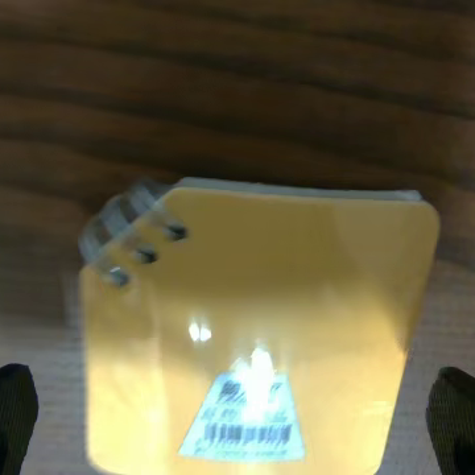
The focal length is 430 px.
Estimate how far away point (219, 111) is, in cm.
9.9
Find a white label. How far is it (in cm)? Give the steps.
Pixel: (244, 428)
Opposite edges: (195, 417), (296, 417)
Apparent size = 296 - 195 = 101 px
Actual size ~ 2.5 cm
Depth = focal length * actual size / apparent size = 430 * 2.5 / 101 = 10.6 cm
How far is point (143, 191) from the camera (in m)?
0.096
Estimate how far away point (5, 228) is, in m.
0.105
